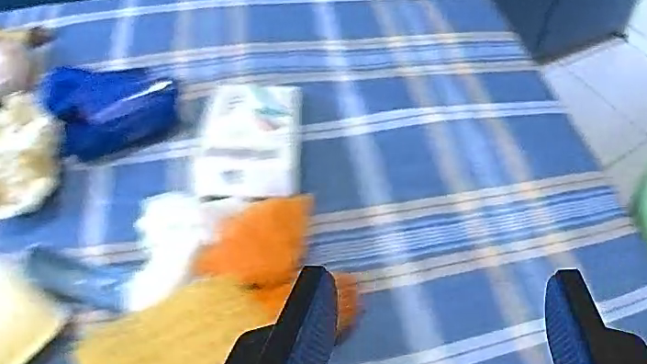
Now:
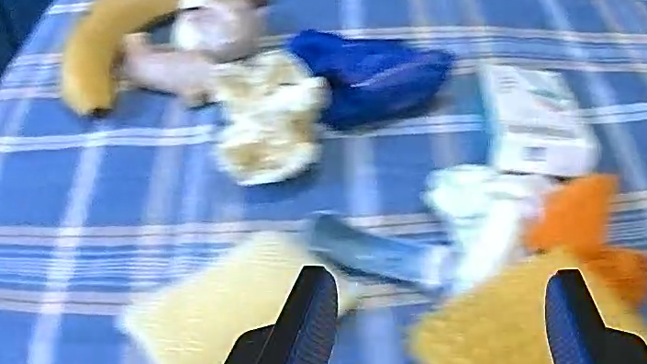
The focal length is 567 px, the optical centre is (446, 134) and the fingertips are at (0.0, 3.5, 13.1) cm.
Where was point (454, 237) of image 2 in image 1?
[148, 264]
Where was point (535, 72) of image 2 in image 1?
[275, 88]
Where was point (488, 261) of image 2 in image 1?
[160, 289]
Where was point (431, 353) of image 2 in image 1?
out of view
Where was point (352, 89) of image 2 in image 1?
[87, 123]
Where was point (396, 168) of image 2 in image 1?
[129, 197]
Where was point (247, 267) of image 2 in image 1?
out of view
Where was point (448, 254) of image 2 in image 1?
[145, 281]
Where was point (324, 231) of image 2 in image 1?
[41, 262]
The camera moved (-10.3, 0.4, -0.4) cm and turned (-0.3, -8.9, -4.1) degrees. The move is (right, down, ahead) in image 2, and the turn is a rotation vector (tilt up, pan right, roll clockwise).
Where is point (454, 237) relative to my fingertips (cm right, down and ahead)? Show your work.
Match in image 1: (148, 264)
Lens distortion: too large to triangulate
Estimated depth ≈ 25.0 cm
Right of the camera = (x - centre x) · depth / focal length = (454 - 446) · 25.0 / 567 = 0.4 cm
Down from the camera = (y - centre y) · depth / focal length = (237 - 134) · 25.0 / 567 = 4.5 cm
Offset = (right, down, depth) - fingertips = (0.4, 4.5, 25.0) - (0.0, 3.5, 13.1) = (0.4, 1.0, 11.9) cm
Between the fingers? no
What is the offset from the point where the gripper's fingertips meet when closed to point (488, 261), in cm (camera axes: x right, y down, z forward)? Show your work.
Match in image 1: (160, 289)
Lens distortion: too large to triangulate
Estimated depth ≈ 21.7 cm
Right of the camera ≈ 1.7 cm
Down from the camera ≈ 5.0 cm
Offset = (right, down, depth) - fingertips = (1.7, 5.0, 21.7) - (0.0, 3.5, 13.1) = (1.7, 1.5, 8.6) cm
Between the fingers? no
